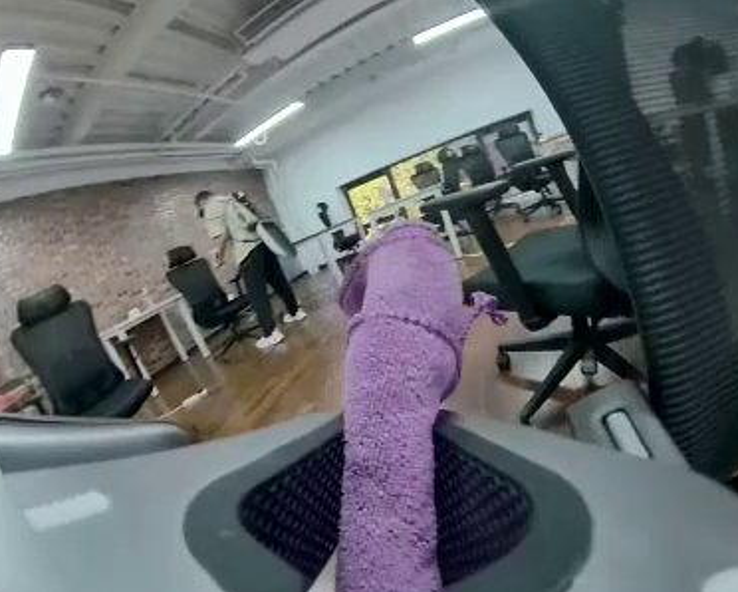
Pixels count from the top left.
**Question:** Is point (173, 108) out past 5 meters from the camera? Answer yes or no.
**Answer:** No.

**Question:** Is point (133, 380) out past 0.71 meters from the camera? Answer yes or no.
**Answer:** Yes.

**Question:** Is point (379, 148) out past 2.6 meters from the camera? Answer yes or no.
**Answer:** Yes.

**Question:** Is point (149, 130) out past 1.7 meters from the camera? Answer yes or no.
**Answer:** Yes.

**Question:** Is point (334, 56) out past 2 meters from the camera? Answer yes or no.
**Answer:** Yes.

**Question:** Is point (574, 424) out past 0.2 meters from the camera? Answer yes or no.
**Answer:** No.

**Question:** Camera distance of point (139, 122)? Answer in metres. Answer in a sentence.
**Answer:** I'd estimate 2.78 meters.

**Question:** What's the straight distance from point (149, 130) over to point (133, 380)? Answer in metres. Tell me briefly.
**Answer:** 3.35 meters or so.

